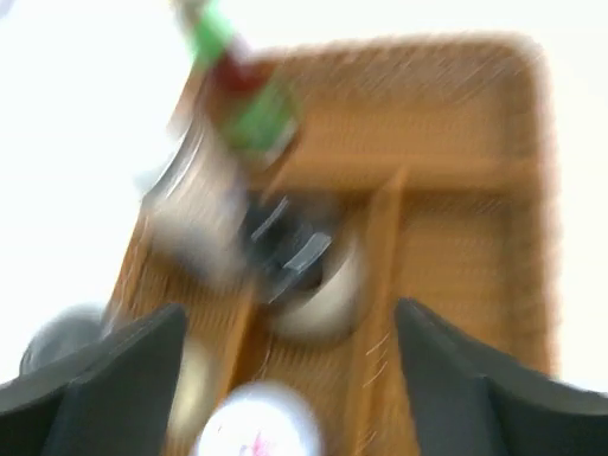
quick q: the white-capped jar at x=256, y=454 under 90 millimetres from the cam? no
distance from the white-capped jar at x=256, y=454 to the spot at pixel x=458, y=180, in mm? 208 millimetres
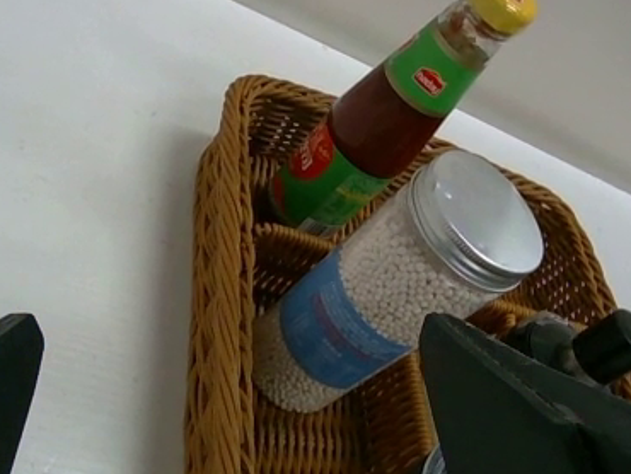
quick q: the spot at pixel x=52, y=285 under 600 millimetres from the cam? yes
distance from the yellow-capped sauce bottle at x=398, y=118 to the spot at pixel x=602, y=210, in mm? 448 millimetres
